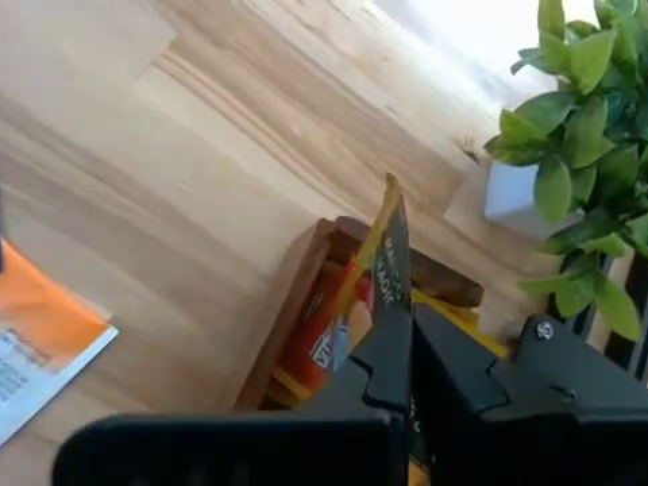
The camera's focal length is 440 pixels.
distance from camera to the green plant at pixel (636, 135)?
Roughly 6.3 in.

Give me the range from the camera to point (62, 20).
Roughly 8.5 in.

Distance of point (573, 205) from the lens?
Roughly 6.4 in.

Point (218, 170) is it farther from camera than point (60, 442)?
Yes.

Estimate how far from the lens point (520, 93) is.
Roughly 11.2 in.

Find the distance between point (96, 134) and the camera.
Roughly 8.2 in.

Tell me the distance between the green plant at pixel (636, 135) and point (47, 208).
Roughly 9.6 in.

